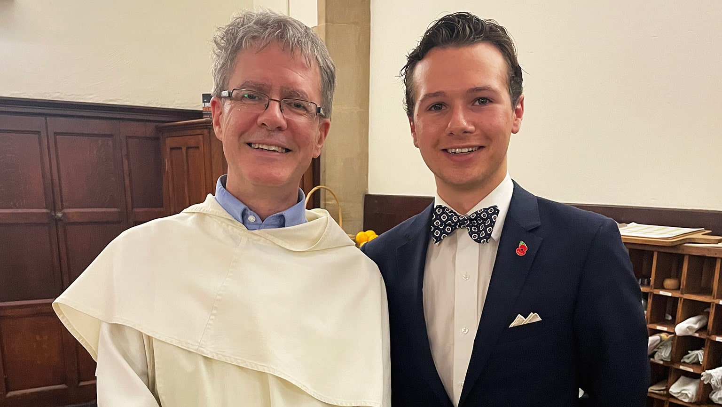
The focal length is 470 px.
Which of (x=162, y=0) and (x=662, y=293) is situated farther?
(x=162, y=0)

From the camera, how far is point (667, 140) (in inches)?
94.8

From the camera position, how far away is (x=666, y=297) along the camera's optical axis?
223 cm

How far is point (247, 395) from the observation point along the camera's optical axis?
1.23m

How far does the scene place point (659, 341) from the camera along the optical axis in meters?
2.15

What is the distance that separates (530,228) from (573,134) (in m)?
1.78

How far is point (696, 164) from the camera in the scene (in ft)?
7.59

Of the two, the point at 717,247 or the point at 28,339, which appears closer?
the point at 717,247

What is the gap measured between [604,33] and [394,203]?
2.11 meters

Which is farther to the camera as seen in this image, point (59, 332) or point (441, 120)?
point (59, 332)

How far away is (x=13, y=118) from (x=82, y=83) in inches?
24.8

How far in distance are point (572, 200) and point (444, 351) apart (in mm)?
1867

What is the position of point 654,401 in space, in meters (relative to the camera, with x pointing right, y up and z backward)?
(1.43, -0.96, -2.27)

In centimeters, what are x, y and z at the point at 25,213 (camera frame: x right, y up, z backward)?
(-295, -9, -410)

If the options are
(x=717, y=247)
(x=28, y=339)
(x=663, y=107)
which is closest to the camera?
(x=717, y=247)

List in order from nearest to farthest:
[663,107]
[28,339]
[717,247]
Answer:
[717,247] → [663,107] → [28,339]

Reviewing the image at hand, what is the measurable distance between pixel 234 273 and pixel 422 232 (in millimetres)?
611

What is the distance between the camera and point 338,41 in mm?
4336

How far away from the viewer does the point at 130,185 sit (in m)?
4.54

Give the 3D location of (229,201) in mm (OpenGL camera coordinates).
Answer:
(-397, 7, -1409)

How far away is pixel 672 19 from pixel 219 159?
3161 millimetres

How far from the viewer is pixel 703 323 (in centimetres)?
207

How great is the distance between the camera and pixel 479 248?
140cm
